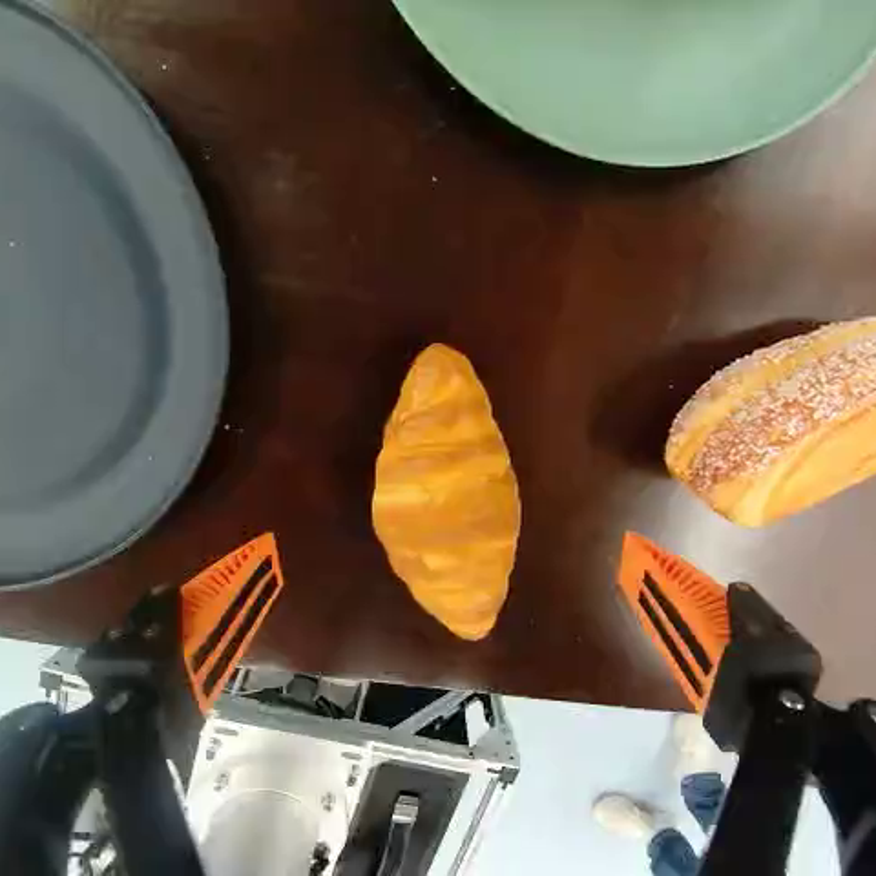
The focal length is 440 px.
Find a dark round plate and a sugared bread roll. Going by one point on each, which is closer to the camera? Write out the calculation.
Dark round plate: at (41, 347), depth ≈ 19.1 cm
Sugared bread roll: at (836, 402), depth ≈ 16.7 cm
Comparison: 16.7 < 19.1
Closer to the camera: sugared bread roll
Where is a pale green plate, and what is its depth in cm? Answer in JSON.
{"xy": [645, 83], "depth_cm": 18.3}
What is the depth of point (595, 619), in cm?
24.9
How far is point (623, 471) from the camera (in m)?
0.230
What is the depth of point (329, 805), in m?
0.500
